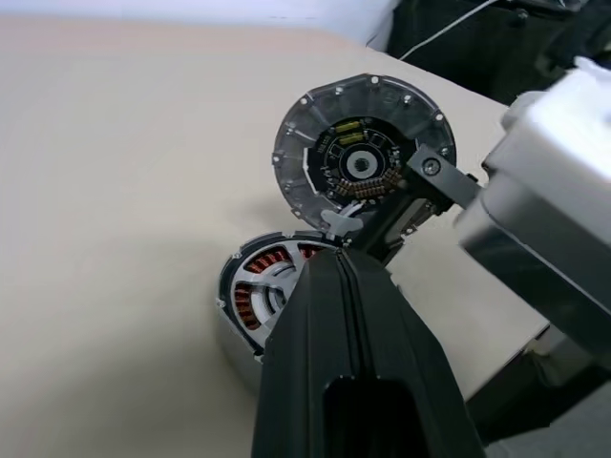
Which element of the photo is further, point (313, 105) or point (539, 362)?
point (313, 105)

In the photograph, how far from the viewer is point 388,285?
0.244ft

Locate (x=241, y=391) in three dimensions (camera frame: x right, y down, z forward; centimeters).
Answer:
(-2.7, 6.9, 16.2)

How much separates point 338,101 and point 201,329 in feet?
0.413

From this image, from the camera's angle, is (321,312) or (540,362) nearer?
(321,312)

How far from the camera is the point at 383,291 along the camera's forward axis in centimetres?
7.2

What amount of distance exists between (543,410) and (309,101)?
141mm

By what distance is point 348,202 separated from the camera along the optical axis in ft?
0.613

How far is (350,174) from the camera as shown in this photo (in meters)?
0.180

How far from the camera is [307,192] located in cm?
19.0

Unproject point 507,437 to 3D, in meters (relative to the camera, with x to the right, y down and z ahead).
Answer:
(0.065, 0.066, 0.117)

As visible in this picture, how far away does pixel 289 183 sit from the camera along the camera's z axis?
19.1 cm

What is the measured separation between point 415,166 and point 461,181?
0.016 metres

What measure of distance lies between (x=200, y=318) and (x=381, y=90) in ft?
0.455

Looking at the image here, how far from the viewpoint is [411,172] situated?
12.6 cm

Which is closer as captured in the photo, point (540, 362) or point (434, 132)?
point (540, 362)

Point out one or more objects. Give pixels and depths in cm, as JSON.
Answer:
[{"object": "lid", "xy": [362, 157], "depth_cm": 17.6}]

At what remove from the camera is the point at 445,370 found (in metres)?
0.062
